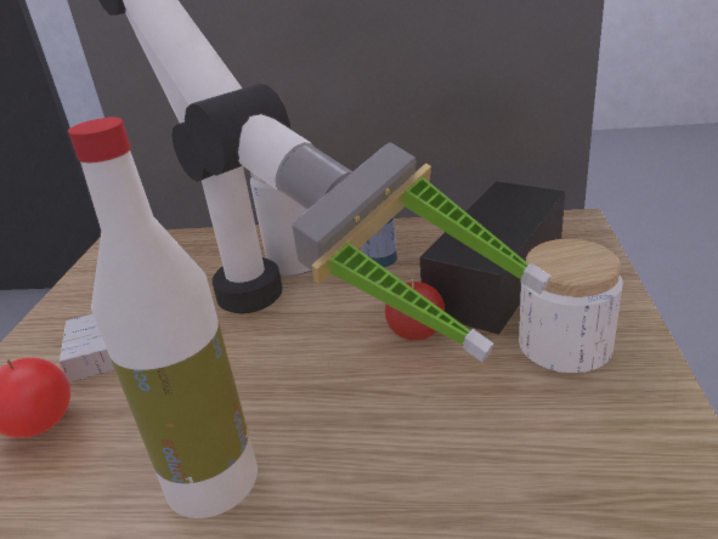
1. Where along the depth axis is the box @ column 480, row 279, counting from the camera? No need to be exact.
Close to 607 millimetres.
2. Does the jar @ column 571, row 306 appear deeper in the image than the bottle @ column 163, row 336?
Yep
3. Between the point at column 244, row 466 and the point at column 644, row 193, how much farther out is the latter? No need to be exact.
2064 millimetres behind.
4. Identify whichever of the point at column 102, row 34 and the point at column 88, row 390 lies farther from the camera.
It's the point at column 102, row 34.
5. nearer the camera? the point at column 60, row 409 or the point at column 224, row 288
The point at column 60, row 409 is nearer the lens.
6. Camera distance of the point at column 655, row 440? No need to be exact.
I'd estimate 494 millimetres.
7. How long would a straight line from the jar @ column 571, row 306 to the box @ column 480, row 279 be? No need to be exact.
~105 millimetres
